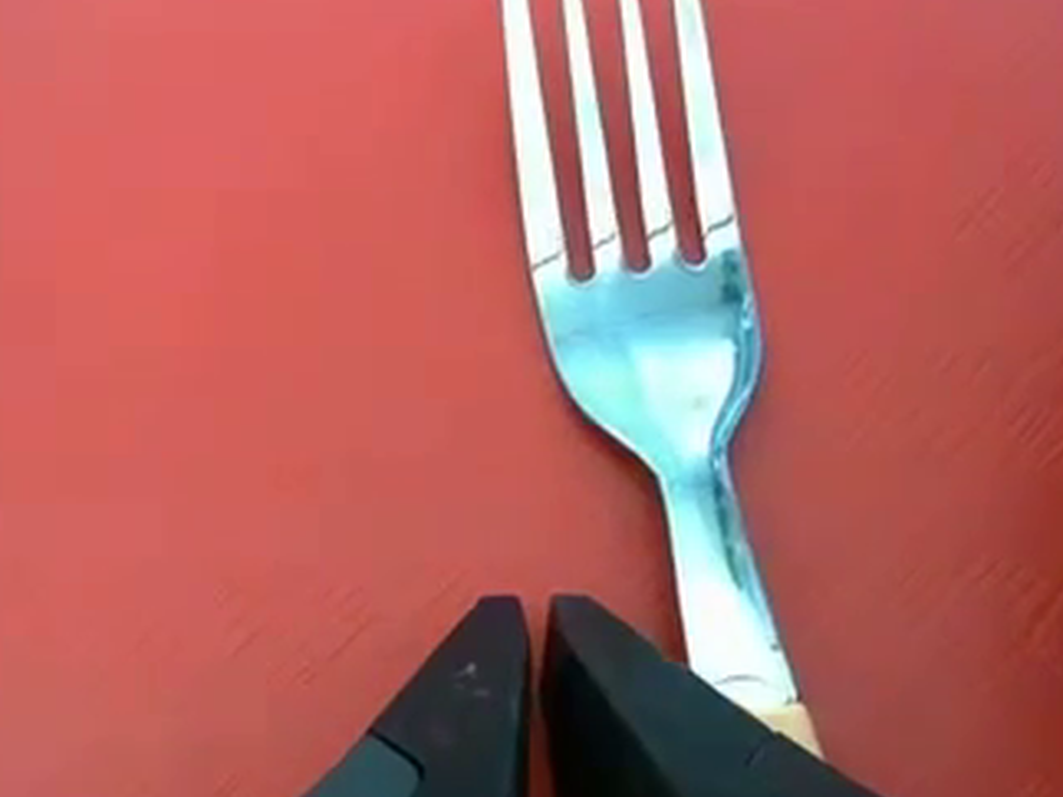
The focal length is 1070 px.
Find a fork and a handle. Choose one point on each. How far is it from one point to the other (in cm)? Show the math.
Fork: at (656, 330), depth ≈ 11.0 cm
Handle: at (735, 643), depth ≈ 9.8 cm
Gap across the image ≈ 3.1 cm
Depth gap = 11.0 − 9.8 = 1.2 cm
Total distance = √(gap across the image² + depth gap²) = √(3.1² + 1.2²) = 3.3 cm
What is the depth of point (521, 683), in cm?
8.4
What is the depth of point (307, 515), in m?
0.112
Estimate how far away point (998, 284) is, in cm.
10.8
